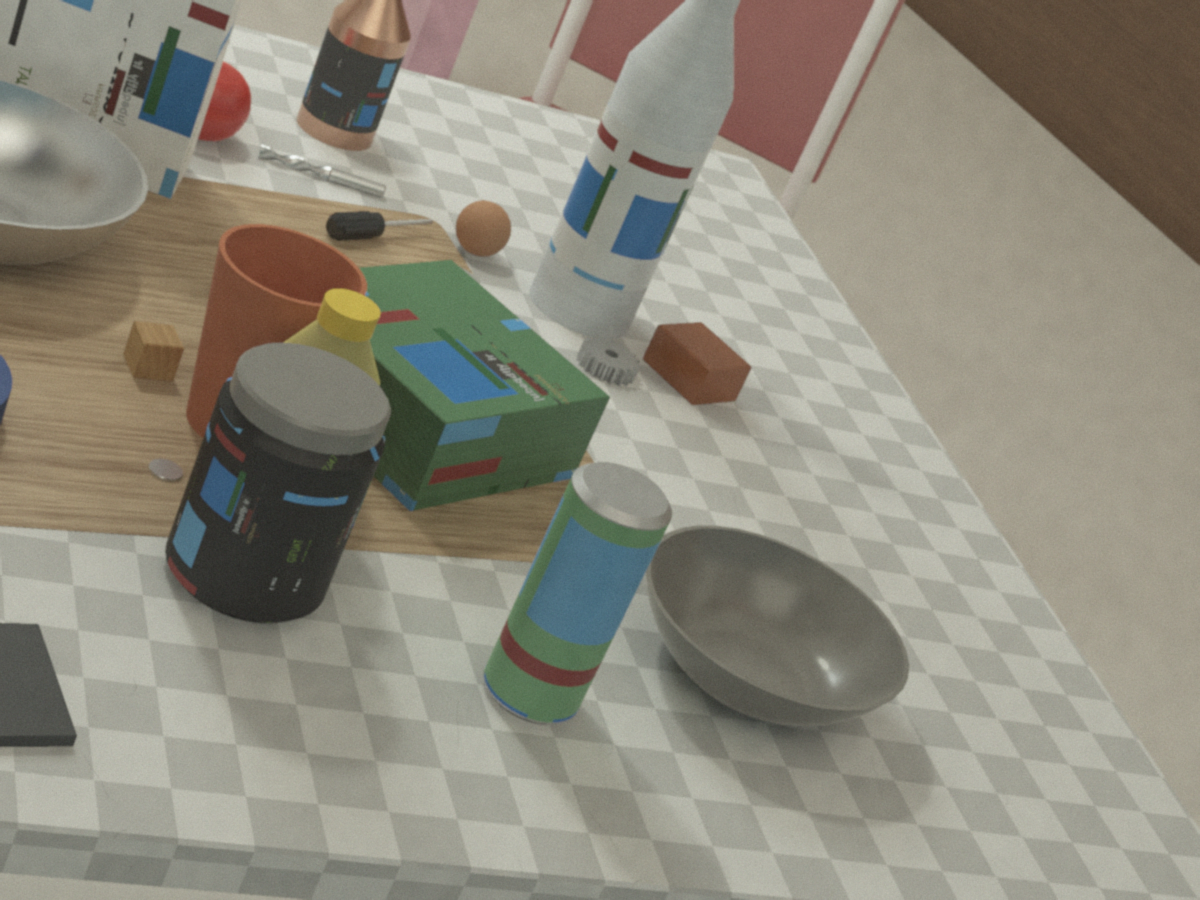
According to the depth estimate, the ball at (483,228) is 5 feet from the camera.
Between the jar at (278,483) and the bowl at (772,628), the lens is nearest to the jar.
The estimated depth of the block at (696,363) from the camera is 5 feet.
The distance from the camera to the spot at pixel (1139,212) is 17 feet.
